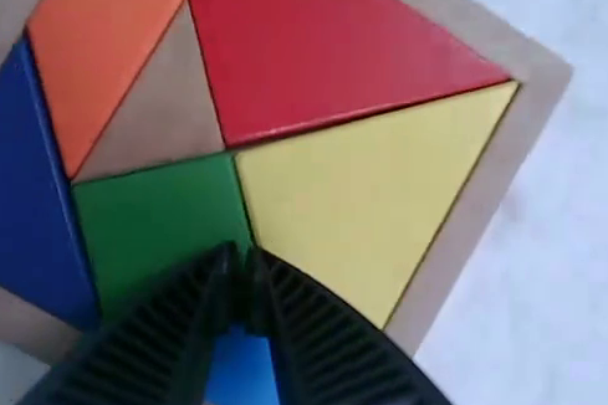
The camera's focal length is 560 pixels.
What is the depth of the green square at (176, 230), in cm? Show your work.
True size ~ 3.6 cm
Endpoints: (88, 253), (245, 214)
Size in pixels = sqrt((245 - 88)**2 + (253 - 214)**2) = 162 px
Depth = focal length * true size / size in pixels = 560 * 3.6 / 162 = 12.4 cm
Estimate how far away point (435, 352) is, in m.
0.139
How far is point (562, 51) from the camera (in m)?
0.143
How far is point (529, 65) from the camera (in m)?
0.134
